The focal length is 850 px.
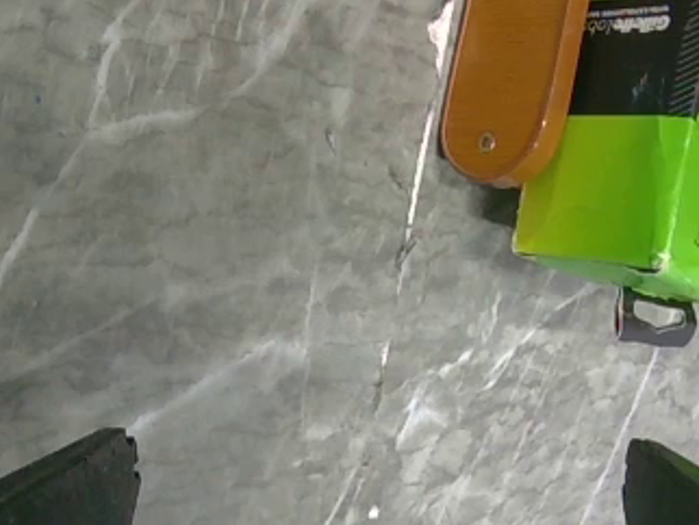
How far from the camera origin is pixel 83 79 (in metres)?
0.203

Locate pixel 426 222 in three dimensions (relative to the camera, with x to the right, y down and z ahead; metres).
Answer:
(0.026, -0.013, 0.284)

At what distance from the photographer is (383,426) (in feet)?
0.929

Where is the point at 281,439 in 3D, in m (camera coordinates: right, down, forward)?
(-0.020, 0.054, 0.255)

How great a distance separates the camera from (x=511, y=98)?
263mm

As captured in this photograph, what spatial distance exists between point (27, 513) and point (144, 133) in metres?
0.123

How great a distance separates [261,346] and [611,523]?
243mm

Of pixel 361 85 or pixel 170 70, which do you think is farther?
pixel 361 85

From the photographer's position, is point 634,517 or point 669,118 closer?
point 634,517

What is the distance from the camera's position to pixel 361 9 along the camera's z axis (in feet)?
0.835

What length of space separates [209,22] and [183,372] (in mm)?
90

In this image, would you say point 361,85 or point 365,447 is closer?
point 361,85

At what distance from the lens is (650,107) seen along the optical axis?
9.58 inches

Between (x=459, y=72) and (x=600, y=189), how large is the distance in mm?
61

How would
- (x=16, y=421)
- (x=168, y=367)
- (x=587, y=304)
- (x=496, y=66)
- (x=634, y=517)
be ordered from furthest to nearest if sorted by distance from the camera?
(x=587, y=304) → (x=496, y=66) → (x=168, y=367) → (x=16, y=421) → (x=634, y=517)

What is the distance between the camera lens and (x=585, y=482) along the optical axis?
0.378 meters

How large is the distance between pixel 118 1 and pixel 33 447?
106 mm

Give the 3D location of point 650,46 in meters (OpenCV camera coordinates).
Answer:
(0.087, -0.062, 0.247)

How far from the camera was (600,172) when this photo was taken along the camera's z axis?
0.827 feet

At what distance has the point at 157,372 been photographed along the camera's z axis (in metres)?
0.224

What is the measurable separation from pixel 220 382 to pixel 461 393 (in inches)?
4.16

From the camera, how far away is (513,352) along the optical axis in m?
0.327

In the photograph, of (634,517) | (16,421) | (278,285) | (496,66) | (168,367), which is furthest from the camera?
(496,66)
